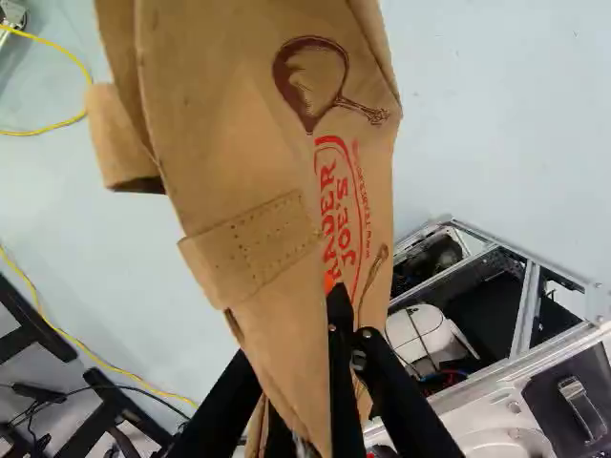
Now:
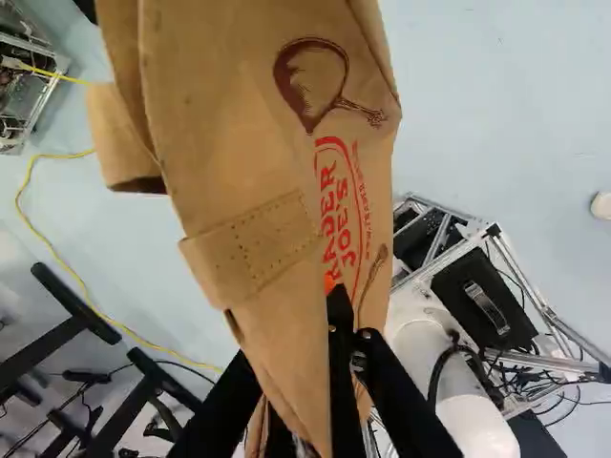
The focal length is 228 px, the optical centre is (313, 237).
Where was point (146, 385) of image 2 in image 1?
[105, 412]
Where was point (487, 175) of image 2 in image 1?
[542, 200]
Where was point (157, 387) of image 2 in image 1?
[117, 416]
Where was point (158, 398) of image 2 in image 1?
[118, 427]
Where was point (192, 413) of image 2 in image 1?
[157, 446]
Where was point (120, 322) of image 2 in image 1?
[76, 337]
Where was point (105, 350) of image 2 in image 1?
[58, 369]
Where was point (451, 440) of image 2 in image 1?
on the gripper
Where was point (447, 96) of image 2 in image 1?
[506, 97]
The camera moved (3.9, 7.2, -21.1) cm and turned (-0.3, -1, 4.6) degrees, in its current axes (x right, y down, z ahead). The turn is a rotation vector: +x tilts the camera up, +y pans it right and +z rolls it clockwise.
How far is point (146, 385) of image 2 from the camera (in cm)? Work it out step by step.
Same point in image 1: (105, 412)
Lens distortion: too large to triangulate
Estimated depth ~ 127.1 cm
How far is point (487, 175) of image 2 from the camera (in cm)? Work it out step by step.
Same point in image 1: (542, 200)
Lens distortion: too large to triangulate
Estimated depth ~ 92.6 cm
